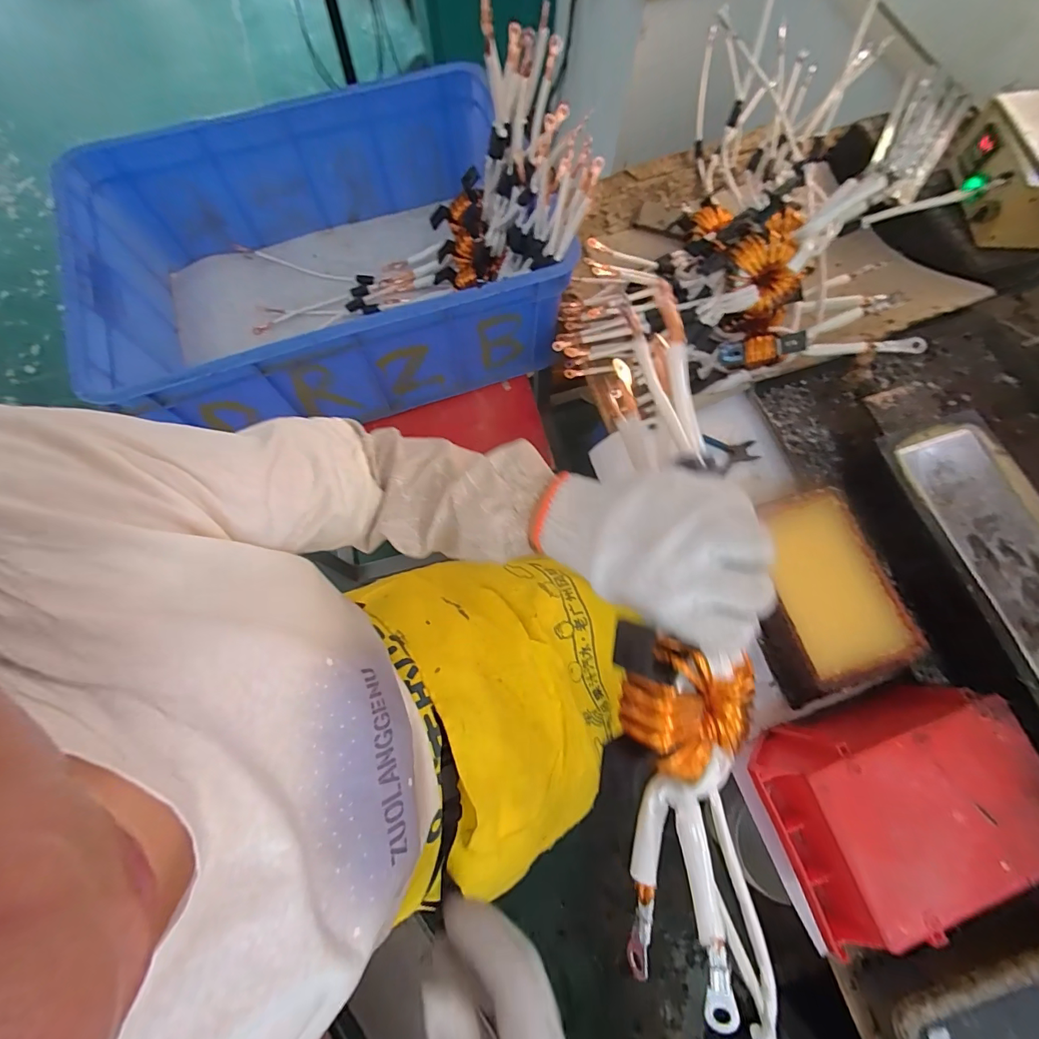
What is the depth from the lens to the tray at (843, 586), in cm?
51.5
